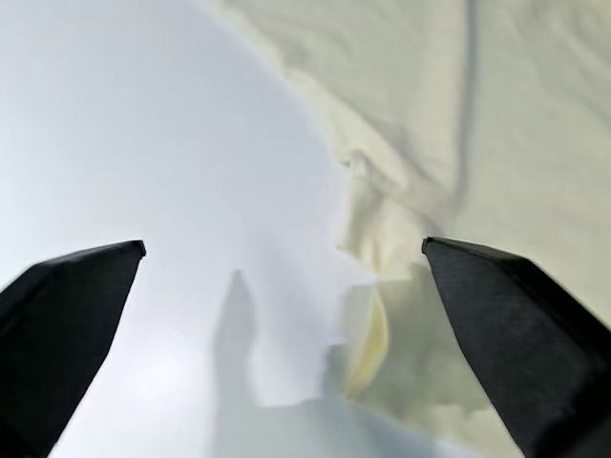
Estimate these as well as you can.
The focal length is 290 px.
Comparing point (289, 67) with point (257, 380), the object at greater depth is point (289, 67).
Depth-wise, of point (452, 311) and point (272, 316), the nearer is point (452, 311).
The range from the camera to point (67, 149) is 17.1cm.
The camera depth at point (286, 51) is 22.0cm.
The camera sees point (146, 80) at a depth of 19.6cm.
The straight-line distance between point (257, 380) and point (286, 51) is 22.7cm.
